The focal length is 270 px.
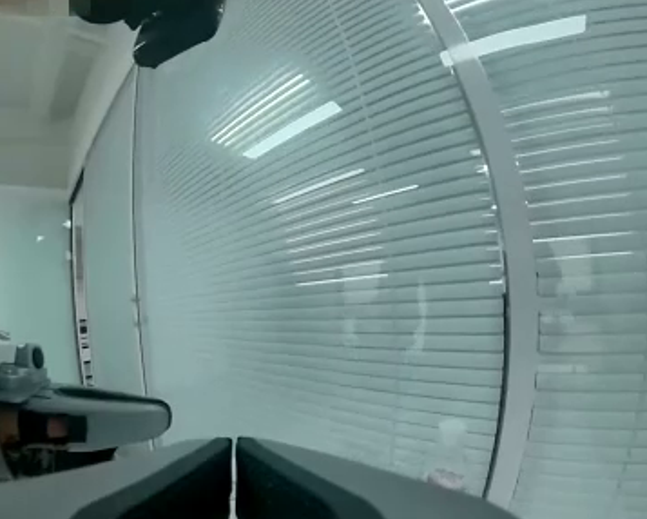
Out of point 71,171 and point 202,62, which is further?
point 71,171

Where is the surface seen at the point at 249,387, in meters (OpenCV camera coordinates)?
(-0.156, 0.283, 0.547)

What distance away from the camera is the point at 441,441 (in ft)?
1.135

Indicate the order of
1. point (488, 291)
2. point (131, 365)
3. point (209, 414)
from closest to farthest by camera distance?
point (488, 291) → point (209, 414) → point (131, 365)

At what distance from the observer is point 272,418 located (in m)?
0.507

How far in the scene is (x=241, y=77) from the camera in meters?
0.622

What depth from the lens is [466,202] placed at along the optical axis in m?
0.367

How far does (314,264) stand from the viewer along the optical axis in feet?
1.600

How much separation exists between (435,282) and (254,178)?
40.9 centimetres

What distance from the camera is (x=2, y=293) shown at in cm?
132.7

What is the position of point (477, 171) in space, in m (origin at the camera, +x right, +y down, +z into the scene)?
(0.204, -0.118, 0.361)

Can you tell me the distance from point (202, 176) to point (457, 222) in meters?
0.606

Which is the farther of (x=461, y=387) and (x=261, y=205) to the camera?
(x=261, y=205)

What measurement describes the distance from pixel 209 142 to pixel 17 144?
2946mm

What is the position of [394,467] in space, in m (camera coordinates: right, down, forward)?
(0.133, 0.321, 0.374)

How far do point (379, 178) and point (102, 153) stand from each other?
1.655 metres

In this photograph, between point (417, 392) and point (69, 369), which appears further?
point (69, 369)

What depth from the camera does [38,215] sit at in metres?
1.731

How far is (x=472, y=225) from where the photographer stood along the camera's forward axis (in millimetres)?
362

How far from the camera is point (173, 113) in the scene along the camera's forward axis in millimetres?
798

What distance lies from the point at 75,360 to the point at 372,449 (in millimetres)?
2840

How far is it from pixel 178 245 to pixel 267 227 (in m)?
0.353

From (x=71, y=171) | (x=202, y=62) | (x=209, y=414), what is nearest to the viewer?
(x=209, y=414)
